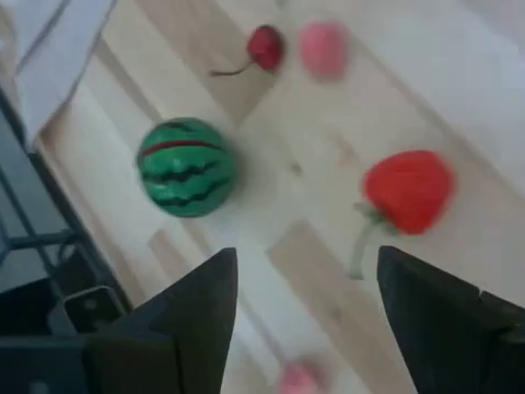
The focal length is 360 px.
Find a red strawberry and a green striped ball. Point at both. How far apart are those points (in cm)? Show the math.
Red strawberry: at (408, 188), depth ≈ 16.0 cm
Green striped ball: at (186, 165), depth ≈ 19.6 cm
Difference in the image plane ≈ 11.0 cm
Depth difference = 19.6 - 16.0 = 3.6 cm
Straight-line distance = sqrt(difference in the image plane^2 + depth difference^2) = sqrt(11.0^2 + 3.6^2) = 11.6 cm
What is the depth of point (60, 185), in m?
0.347
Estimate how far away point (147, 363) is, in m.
0.047
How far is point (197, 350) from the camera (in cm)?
6.7
